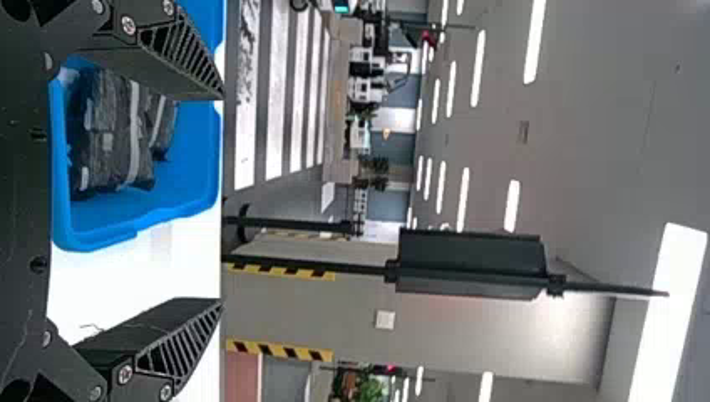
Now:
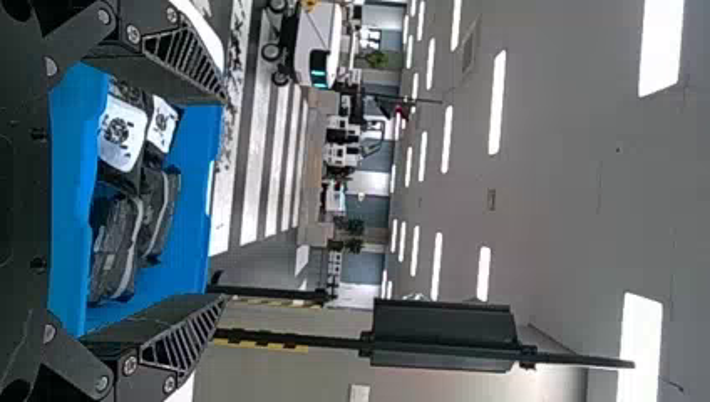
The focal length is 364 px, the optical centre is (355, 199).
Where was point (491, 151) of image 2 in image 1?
[527, 79]
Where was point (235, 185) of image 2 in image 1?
[257, 118]
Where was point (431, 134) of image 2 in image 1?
[460, 65]
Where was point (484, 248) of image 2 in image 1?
[513, 181]
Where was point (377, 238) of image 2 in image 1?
[402, 176]
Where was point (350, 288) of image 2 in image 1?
[376, 226]
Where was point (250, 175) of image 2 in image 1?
[272, 108]
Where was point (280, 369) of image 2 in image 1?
[309, 295]
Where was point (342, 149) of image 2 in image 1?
[366, 84]
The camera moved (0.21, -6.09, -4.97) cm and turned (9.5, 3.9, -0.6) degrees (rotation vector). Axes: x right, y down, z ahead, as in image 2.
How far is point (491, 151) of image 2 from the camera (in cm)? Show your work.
In image 1: (527, 79)
Lens distortion: small
With the camera's turn undone = (527, 79) rotated by (-9.5, -3.9, 0.6) degrees = (493, 147)
Disparity in y = 147 - 151 = -4 px, too small to triangulate
Depth by eye ≈ 453.8 cm
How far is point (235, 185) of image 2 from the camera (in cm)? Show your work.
In image 1: (257, 118)
Lens distortion: small
With the camera's turn undone = (257, 118) rotated by (-9.5, -3.9, 0.6) degrees = (233, 178)
Disparity in y = 178 - 185 = -7 px, too small to triangulate
Depth by eye ≈ 304.3 cm
